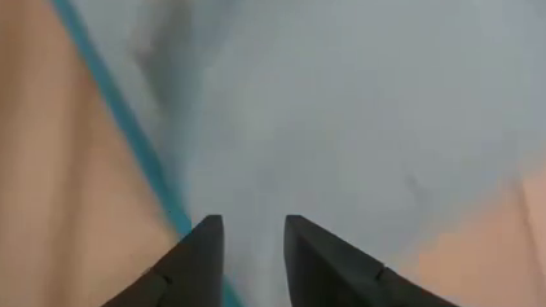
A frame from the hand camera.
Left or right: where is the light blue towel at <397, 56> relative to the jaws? Right, judging by the image.
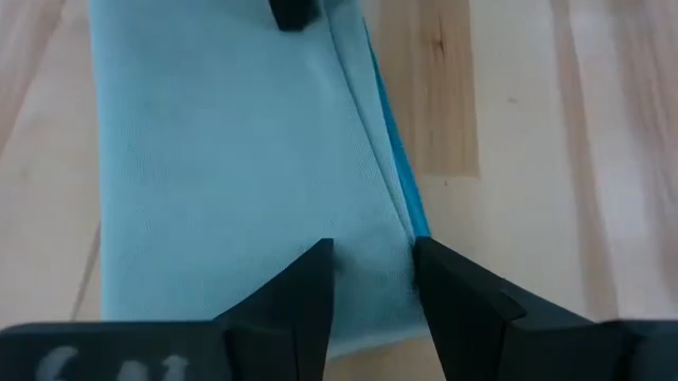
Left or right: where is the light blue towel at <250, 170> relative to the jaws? Left, judging by the image.
